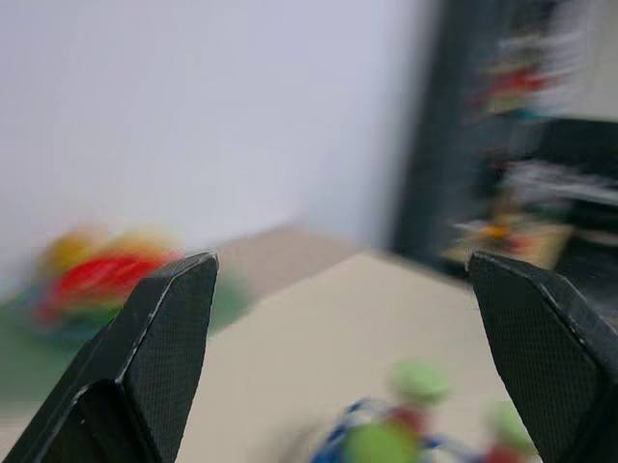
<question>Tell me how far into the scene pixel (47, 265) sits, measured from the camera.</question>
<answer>19.4 in or so.</answer>
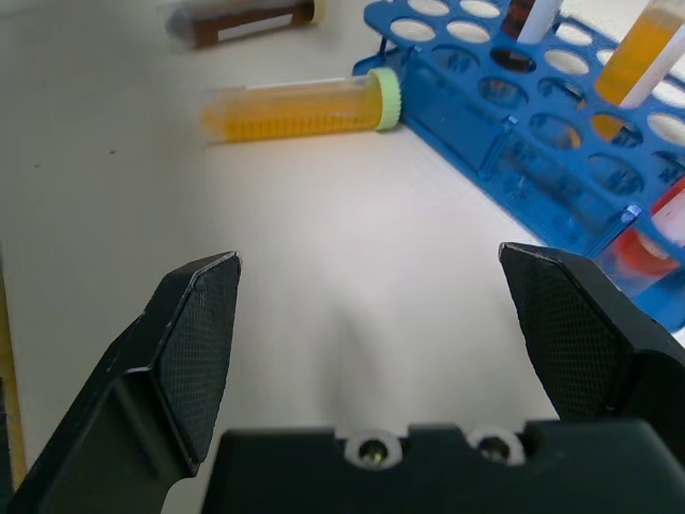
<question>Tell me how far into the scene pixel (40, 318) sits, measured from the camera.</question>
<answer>6.7 in or so.</answer>
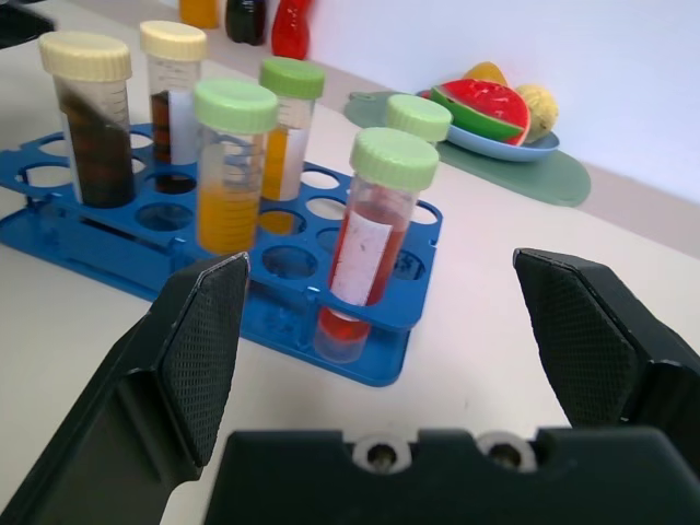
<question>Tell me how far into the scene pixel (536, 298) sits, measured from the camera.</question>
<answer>3.7 in or so.</answer>
